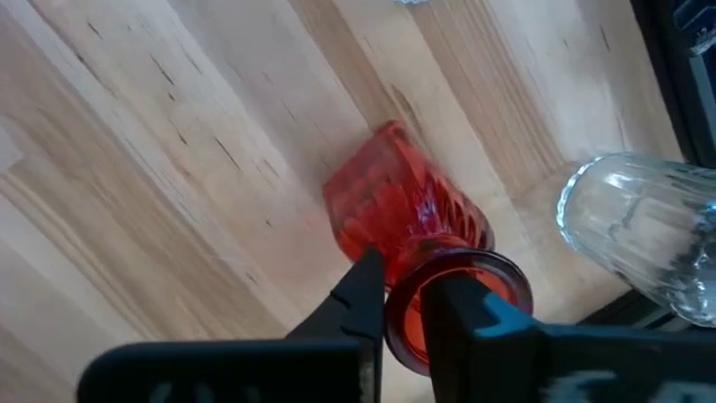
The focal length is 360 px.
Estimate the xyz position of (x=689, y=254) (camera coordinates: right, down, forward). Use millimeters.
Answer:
(129, 21, 144)

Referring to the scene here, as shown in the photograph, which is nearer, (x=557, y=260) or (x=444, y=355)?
(x=444, y=355)

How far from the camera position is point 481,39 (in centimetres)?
17.4

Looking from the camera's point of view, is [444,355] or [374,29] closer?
[444,355]

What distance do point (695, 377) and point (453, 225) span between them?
79mm

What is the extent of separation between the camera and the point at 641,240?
167mm

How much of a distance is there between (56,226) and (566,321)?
0.947ft

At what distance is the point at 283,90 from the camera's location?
0.171 metres

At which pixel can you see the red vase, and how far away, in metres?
(394, 213), 0.124 metres

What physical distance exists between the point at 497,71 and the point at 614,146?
0.081m

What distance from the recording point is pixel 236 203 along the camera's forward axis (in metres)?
0.183

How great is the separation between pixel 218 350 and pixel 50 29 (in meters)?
0.189

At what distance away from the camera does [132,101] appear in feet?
0.540

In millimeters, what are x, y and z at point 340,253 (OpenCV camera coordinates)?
(-13, 28, 198)

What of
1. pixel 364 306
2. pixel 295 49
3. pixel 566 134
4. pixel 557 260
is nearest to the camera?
pixel 364 306

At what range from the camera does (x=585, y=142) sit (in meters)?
0.195

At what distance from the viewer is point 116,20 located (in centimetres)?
15.5

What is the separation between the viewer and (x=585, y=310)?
22.7cm
